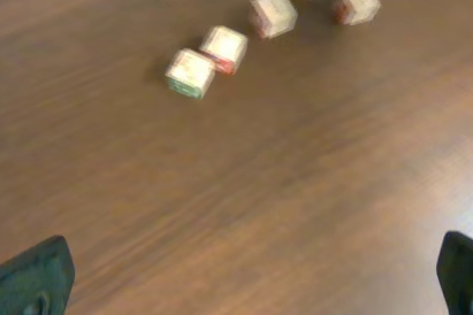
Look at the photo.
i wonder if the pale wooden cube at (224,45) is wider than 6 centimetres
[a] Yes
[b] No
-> b
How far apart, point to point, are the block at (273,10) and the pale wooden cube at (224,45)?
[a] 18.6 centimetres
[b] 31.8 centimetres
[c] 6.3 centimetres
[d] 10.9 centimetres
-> c
